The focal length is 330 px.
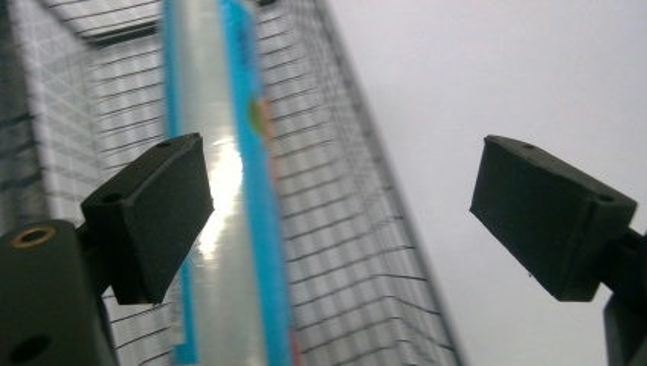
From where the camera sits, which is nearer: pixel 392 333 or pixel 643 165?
pixel 392 333

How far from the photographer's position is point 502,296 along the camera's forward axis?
0.202 m

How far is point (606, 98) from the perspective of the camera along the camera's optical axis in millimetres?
240

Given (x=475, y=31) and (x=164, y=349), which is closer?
(x=164, y=349)

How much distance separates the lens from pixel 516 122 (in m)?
0.231

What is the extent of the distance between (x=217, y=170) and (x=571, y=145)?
0.775ft

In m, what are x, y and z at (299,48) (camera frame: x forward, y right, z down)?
(0.234, -0.017, -0.096)

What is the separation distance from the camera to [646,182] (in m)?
0.226

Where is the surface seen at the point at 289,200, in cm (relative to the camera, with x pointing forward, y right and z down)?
(20.7, -2.2, 1.1)

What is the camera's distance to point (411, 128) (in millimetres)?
225

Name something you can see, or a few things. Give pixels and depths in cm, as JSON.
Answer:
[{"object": "tube", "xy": [229, 199], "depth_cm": 14.4}]

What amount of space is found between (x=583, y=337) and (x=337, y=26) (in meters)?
0.259

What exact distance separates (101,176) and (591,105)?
0.336m

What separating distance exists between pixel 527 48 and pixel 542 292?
17.6 cm

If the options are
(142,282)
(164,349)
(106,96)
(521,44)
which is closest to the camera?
(142,282)

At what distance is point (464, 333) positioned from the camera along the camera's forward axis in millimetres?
196

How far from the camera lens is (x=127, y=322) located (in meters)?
0.184

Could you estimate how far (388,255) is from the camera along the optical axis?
0.667 ft
